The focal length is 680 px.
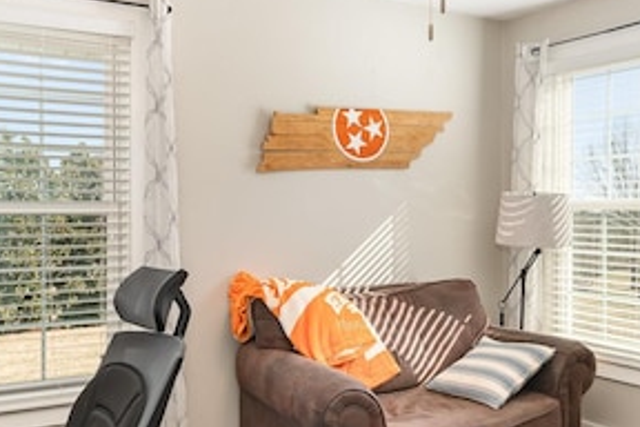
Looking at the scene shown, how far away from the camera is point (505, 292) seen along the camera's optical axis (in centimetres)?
422

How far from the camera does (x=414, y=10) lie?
12.9ft

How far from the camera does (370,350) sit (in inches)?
124

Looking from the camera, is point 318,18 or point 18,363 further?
point 318,18

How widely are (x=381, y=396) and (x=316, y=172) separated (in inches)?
48.2

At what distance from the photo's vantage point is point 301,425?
103 inches

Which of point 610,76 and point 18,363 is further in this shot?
point 610,76

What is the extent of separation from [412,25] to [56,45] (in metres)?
1.89

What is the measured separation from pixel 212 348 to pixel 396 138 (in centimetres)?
150

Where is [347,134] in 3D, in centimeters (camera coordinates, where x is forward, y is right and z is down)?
(363, 16, -41)

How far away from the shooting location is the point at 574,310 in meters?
3.83

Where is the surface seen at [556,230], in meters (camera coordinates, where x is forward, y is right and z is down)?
(3.35, 1.19, 0.09)

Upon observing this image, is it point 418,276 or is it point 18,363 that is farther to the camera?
point 418,276

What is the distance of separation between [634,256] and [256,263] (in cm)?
199

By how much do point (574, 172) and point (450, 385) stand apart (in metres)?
1.57

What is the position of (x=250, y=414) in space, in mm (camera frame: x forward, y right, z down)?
(3207, -327, 962)

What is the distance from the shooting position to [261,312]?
319 cm

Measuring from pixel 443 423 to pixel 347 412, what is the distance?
18.5 inches

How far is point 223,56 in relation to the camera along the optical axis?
3393 mm

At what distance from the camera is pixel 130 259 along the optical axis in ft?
10.4

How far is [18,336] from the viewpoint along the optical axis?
2.97 meters
